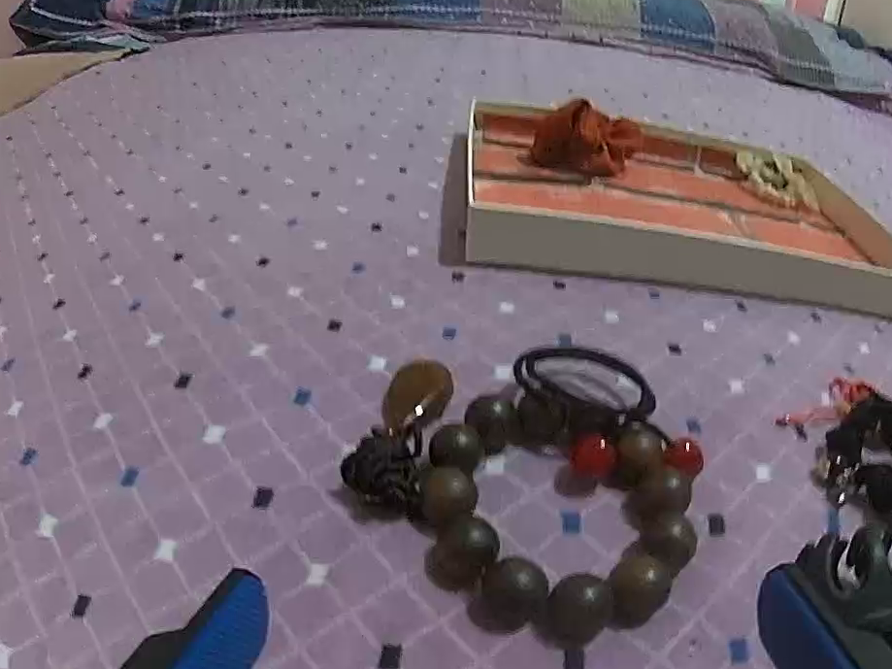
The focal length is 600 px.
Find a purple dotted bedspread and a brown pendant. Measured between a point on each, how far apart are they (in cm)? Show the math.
Purple dotted bedspread: pixel (83, 376), depth ≈ 21.6 cm
Brown pendant: pixel (418, 393), depth ≈ 22.4 cm
Difference in the image plane ≈ 15.4 cm
Depth difference = 22.4 - 21.6 = 0.8 cm
Total distance = √(difference in the image plane² + depth difference²) = √(15.4² + 0.8²) = 15.4 cm
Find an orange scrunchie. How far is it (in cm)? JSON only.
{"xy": [580, 139], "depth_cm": 42.3}
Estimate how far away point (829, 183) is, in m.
0.469
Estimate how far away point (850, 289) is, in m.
0.330
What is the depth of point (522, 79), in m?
0.683
